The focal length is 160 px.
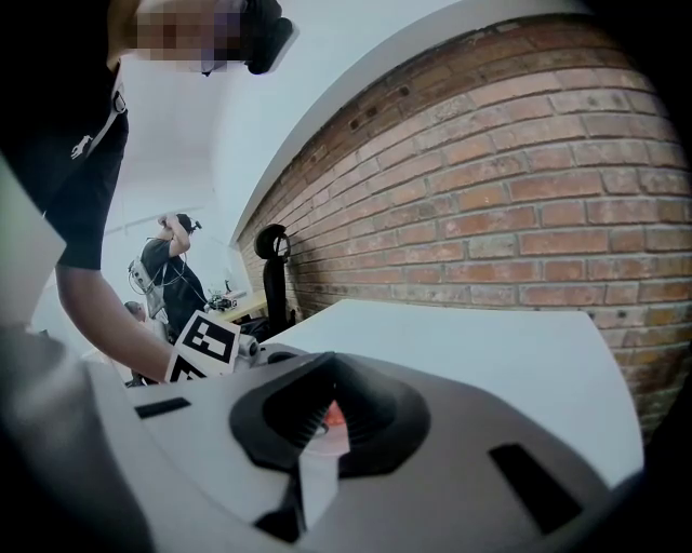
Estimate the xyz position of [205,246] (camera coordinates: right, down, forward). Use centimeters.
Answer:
(-173.5, -36.9, 169.5)

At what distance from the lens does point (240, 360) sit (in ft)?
0.532

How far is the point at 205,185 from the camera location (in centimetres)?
165.9

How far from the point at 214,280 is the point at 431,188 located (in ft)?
7.667

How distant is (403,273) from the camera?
18.44 inches

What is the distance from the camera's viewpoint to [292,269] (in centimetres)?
95.1

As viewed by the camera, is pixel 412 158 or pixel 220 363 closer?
pixel 220 363

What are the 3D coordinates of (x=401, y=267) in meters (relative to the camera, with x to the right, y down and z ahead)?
(0.169, -0.026, 0.467)

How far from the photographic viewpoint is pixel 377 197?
0.447 m

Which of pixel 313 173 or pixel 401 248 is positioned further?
pixel 313 173

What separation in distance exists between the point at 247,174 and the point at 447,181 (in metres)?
0.981

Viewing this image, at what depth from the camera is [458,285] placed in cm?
36.4

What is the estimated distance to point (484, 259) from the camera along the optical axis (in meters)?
0.304

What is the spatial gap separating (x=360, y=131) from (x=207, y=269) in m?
2.216

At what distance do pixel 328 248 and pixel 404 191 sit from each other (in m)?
0.377

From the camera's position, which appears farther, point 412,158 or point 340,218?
point 340,218

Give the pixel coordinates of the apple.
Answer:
(333, 416)

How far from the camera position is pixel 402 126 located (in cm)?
32.2
